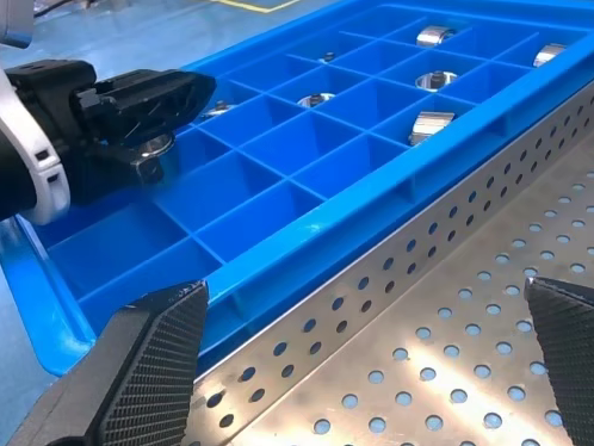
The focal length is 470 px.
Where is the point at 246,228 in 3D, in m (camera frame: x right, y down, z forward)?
(-0.026, 0.003, 0.246)

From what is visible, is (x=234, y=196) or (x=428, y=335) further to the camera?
(x=234, y=196)

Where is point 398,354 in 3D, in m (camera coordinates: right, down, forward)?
(0.046, 0.060, 0.210)

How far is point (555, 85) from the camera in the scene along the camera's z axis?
272 millimetres

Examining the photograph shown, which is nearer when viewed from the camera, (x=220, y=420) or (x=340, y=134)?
(x=220, y=420)

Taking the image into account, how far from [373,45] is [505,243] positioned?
215mm

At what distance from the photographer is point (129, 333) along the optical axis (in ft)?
0.239

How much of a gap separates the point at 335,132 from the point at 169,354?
236 millimetres

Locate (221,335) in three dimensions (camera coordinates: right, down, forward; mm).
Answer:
(-29, 44, 181)

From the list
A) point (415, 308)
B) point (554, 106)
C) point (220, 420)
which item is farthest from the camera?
point (554, 106)

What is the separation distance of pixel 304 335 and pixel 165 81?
0.462 feet

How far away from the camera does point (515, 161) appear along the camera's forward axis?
257 mm

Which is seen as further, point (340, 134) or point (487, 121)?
point (340, 134)

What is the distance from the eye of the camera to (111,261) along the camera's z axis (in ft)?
0.837

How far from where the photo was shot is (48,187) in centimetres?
19.5

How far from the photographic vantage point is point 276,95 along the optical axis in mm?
336

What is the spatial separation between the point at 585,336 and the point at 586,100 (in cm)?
26.0

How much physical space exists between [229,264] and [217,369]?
0.132 ft

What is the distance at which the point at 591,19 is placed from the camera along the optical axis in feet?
1.047

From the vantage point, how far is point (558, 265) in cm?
23.1

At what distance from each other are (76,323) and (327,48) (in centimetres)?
33.4

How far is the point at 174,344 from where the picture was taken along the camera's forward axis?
0.266 feet

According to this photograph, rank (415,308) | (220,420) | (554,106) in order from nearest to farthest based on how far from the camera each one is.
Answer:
(220,420) < (415,308) < (554,106)
